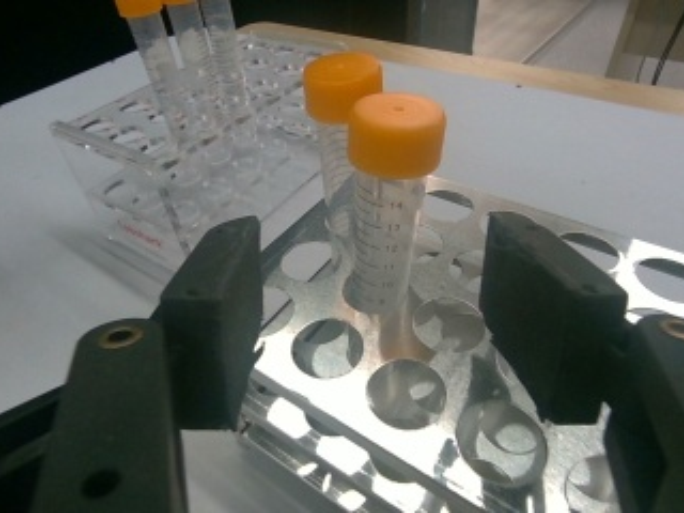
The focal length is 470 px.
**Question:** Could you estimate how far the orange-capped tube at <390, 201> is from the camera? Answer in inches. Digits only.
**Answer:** 4.1

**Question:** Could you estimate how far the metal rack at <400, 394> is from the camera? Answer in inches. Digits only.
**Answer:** 4.3

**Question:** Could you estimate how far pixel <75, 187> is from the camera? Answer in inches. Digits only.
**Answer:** 12.6

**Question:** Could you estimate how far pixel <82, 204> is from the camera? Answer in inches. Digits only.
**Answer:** 12.0

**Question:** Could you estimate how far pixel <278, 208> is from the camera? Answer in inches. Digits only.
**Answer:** 11.2

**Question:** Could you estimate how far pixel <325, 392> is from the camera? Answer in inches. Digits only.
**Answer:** 4.5

